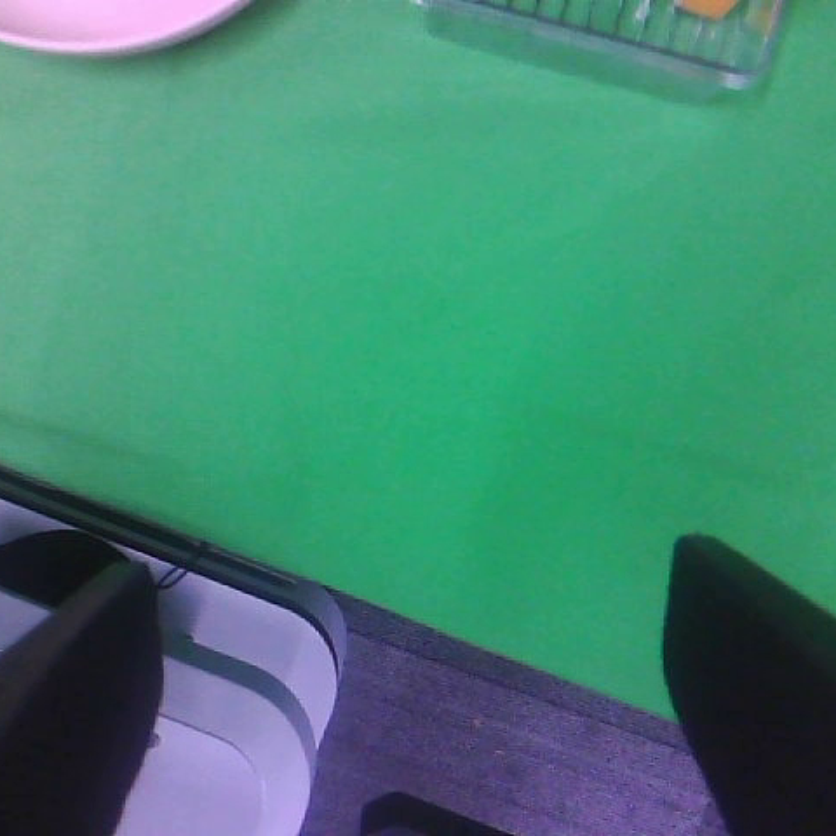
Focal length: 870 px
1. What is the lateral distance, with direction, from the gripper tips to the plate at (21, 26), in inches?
Left by 5.6 inches
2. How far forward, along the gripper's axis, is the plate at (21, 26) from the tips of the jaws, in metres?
Approx. 0.275 metres
